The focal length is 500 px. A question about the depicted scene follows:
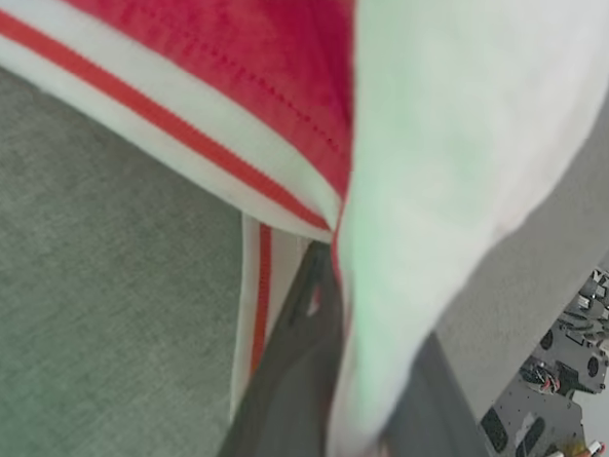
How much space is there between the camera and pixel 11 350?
0.393ft

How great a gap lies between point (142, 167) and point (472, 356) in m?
0.160

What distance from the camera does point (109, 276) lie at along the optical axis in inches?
5.11

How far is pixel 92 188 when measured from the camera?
4.97 inches

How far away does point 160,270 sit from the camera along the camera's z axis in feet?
0.447

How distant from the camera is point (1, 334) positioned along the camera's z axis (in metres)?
0.119

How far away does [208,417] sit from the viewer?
14.7 centimetres

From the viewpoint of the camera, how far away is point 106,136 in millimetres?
127

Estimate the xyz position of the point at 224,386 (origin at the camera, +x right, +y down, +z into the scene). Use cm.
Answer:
(-2.2, 4.5, 14.9)

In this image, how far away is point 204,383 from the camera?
0.146 m

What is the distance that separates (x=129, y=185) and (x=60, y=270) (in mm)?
25

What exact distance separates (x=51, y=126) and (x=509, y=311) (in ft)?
0.655

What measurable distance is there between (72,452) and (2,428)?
0.056ft

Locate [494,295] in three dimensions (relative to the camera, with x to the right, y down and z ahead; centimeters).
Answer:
(8.7, 3.1, 22.3)

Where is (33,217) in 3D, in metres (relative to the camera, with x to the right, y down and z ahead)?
(-0.061, -0.003, 0.120)

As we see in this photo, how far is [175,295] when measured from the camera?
0.139 metres
